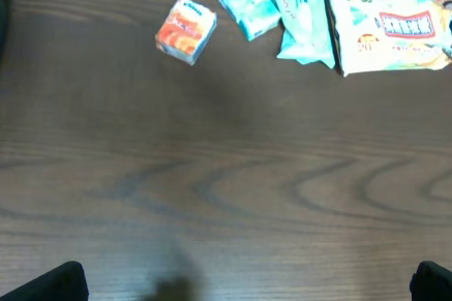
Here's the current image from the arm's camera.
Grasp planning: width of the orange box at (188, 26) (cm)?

5.6cm

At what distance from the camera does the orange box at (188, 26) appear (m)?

0.416m

